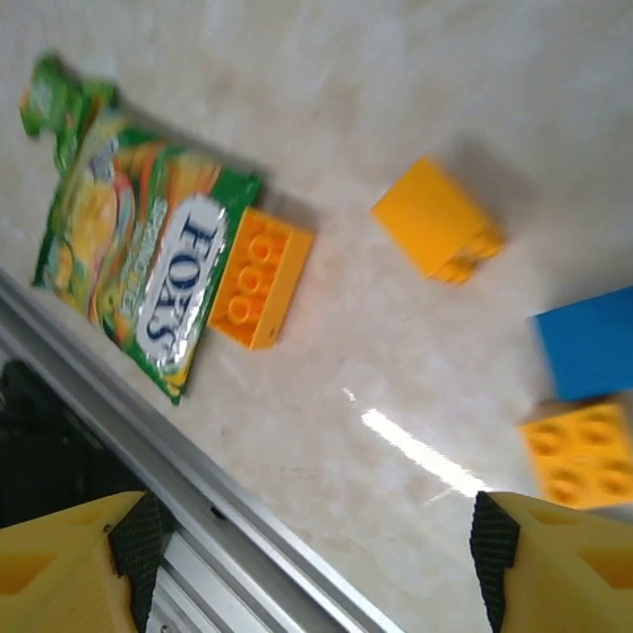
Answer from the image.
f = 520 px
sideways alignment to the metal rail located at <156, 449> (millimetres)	left: 104
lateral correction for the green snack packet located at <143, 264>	left
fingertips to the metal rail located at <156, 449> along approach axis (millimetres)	204
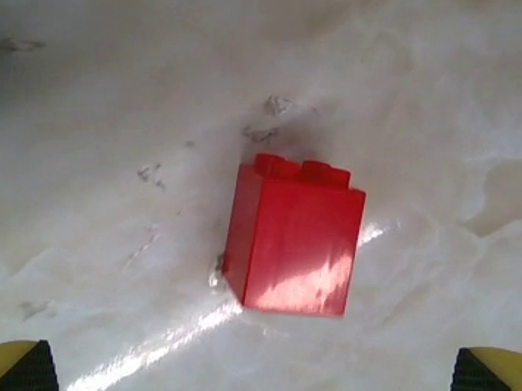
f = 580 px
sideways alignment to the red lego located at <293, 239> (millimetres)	right: 11
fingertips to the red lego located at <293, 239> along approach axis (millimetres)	69
